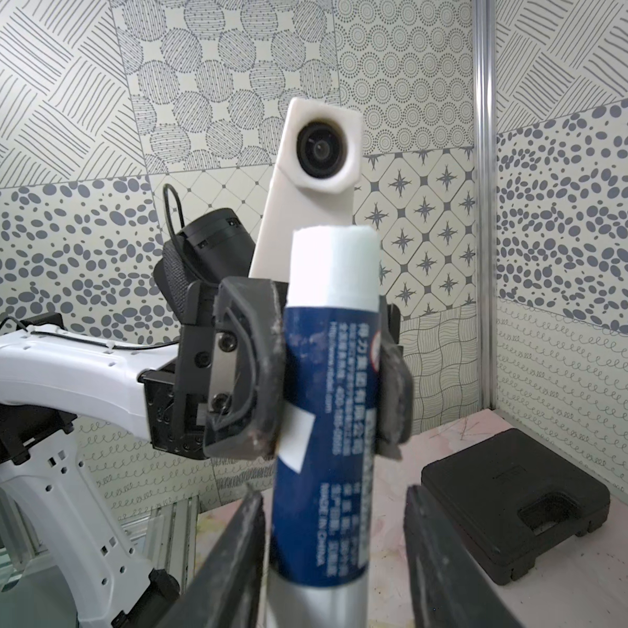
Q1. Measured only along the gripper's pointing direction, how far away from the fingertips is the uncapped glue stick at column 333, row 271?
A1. 1.4 cm

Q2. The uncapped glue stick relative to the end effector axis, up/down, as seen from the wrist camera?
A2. Up by 5.8 cm

